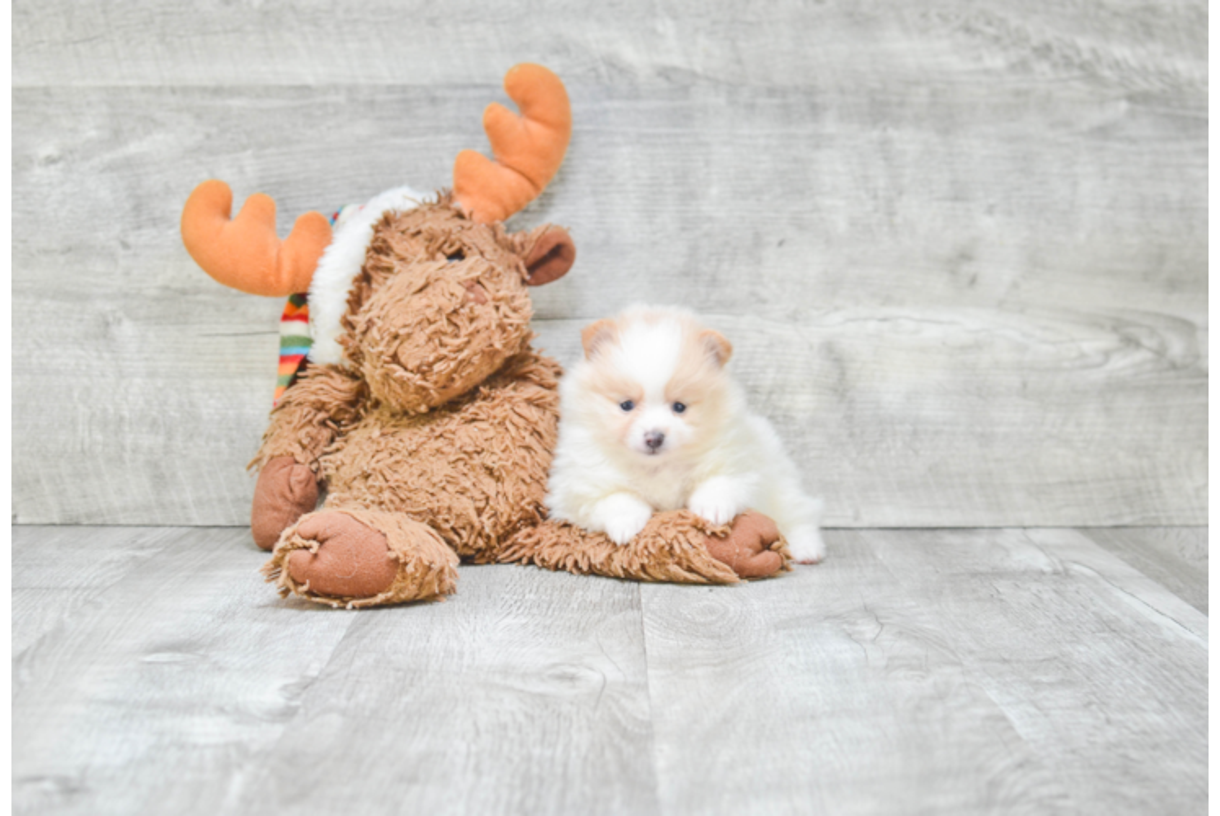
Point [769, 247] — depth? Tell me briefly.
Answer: It's roughly 113.8 cm from the lens.
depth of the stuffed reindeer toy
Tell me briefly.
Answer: 99.2 cm or so.
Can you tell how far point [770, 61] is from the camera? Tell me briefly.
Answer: Somewhere near 112.4 cm.
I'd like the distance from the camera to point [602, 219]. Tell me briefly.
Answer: It's 113.3 cm away.
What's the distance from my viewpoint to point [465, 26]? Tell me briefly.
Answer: Close to 111.2 cm.
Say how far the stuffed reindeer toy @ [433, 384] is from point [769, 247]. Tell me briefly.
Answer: Approximately 30.6 cm.
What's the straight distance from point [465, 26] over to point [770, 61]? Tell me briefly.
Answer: 23.6 cm or so.
